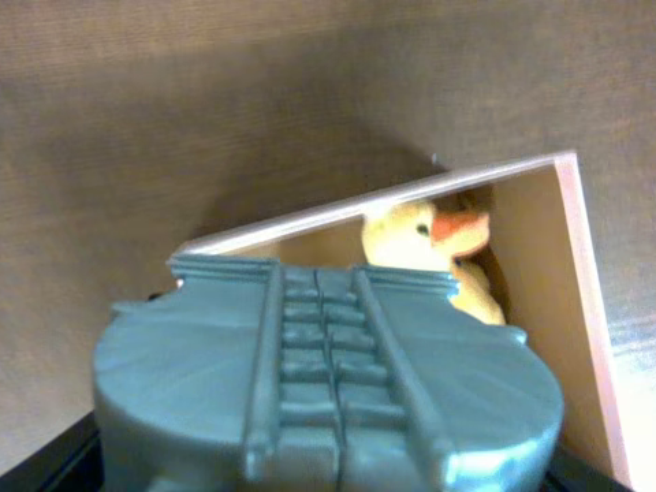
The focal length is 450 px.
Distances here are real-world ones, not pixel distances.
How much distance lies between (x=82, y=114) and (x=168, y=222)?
3.10 inches

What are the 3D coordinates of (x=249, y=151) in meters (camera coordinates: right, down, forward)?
(-0.049, -0.059, 0.274)

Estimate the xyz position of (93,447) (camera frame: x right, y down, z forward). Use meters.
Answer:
(-0.035, 0.031, 0.065)

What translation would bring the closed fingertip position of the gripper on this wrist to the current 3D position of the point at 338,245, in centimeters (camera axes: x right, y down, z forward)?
(1.2, -3.4, 19.4)

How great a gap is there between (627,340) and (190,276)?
14.97 inches

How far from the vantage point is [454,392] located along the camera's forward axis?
62 millimetres

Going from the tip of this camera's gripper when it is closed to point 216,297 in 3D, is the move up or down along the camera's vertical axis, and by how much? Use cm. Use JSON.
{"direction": "up", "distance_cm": 2.4}

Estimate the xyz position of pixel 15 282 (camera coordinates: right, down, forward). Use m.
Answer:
(-0.180, 0.021, 0.244)

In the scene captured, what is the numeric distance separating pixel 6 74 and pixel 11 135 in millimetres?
34

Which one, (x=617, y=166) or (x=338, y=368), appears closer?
(x=338, y=368)

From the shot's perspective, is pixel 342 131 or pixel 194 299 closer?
pixel 194 299

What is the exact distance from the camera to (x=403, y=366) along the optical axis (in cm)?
6.5

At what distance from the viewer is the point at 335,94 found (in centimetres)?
28.6

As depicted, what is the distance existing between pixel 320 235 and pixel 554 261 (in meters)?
0.13

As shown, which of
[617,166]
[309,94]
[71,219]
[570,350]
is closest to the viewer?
[570,350]

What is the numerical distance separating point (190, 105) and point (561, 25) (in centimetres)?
26.9

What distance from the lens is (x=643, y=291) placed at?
35.7 centimetres

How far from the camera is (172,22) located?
25.9 centimetres

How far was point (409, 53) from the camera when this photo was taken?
0.30m

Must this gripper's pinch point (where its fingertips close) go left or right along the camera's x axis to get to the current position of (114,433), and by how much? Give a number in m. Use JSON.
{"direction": "left", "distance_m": 0.021}

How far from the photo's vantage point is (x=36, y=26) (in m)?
0.24

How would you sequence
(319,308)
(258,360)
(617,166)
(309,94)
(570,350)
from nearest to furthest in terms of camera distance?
1. (258,360)
2. (319,308)
3. (570,350)
4. (309,94)
5. (617,166)

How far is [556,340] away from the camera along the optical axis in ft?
0.78

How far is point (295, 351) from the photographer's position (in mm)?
69

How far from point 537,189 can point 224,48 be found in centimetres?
19.5

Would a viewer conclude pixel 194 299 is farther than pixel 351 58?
No

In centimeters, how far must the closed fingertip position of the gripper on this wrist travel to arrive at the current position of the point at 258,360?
3.7
